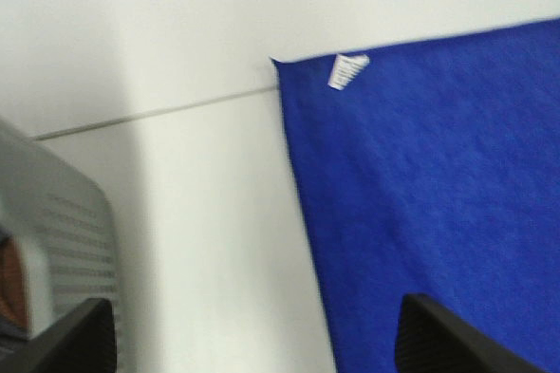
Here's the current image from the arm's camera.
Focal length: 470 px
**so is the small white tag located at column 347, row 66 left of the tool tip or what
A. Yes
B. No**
B

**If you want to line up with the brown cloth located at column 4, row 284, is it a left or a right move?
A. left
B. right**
A

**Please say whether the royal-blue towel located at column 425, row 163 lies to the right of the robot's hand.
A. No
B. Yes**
B

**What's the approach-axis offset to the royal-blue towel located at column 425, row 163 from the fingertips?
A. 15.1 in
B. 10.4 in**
B

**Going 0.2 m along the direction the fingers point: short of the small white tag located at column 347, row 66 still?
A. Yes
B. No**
A

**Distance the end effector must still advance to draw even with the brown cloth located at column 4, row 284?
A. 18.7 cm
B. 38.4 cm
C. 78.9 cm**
A

